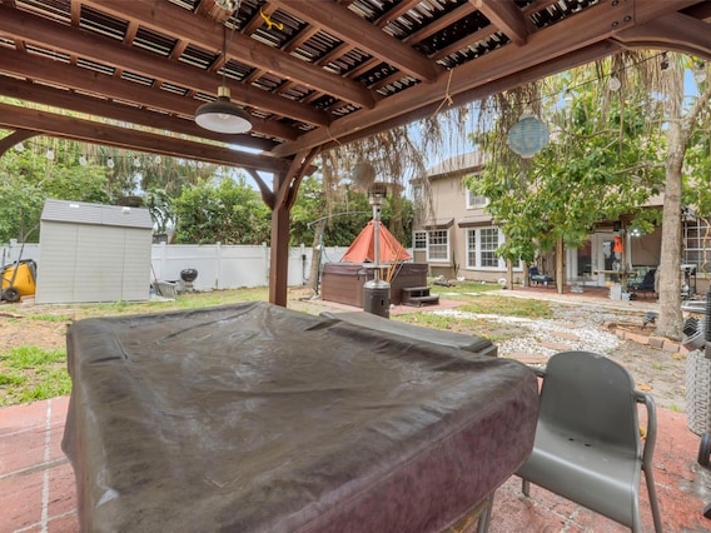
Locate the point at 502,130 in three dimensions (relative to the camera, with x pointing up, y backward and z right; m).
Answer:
(1.23, -3.23, 1.34)

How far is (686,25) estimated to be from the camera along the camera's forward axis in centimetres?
173

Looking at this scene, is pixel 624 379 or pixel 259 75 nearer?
pixel 624 379

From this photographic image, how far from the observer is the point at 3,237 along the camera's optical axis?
9.73 m

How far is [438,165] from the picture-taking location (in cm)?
400

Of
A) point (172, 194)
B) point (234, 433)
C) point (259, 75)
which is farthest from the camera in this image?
point (172, 194)

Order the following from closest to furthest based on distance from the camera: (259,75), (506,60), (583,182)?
(506,60) → (259,75) → (583,182)

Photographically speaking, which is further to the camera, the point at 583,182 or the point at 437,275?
the point at 437,275

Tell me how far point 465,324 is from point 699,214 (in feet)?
14.3

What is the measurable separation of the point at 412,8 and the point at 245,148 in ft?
8.65

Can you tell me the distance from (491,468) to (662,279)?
19.5ft

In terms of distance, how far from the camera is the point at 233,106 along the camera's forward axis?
86.4 inches

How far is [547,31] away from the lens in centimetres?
203

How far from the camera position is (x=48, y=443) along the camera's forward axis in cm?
250

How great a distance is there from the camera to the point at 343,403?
1.25 meters

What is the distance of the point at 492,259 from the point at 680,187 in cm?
846

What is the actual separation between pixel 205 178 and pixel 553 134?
1175 centimetres

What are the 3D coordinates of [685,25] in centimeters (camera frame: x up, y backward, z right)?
(117, -173, 160)

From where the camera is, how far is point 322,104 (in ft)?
11.1

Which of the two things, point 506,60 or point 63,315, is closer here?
point 506,60

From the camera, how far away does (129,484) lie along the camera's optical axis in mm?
740

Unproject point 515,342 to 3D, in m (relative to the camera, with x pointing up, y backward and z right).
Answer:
(-1.10, -5.19, 2.33)

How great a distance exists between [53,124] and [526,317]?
298 inches
